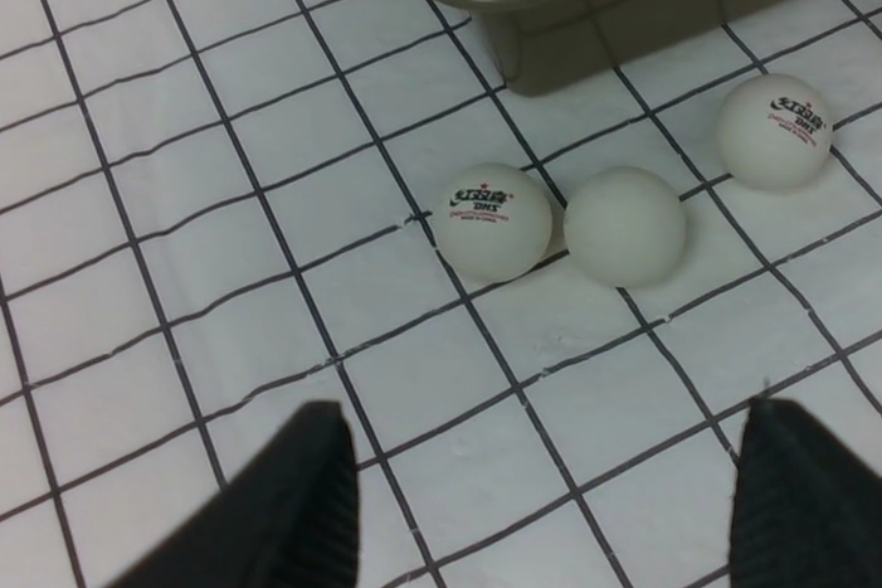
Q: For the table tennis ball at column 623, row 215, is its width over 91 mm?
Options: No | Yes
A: No
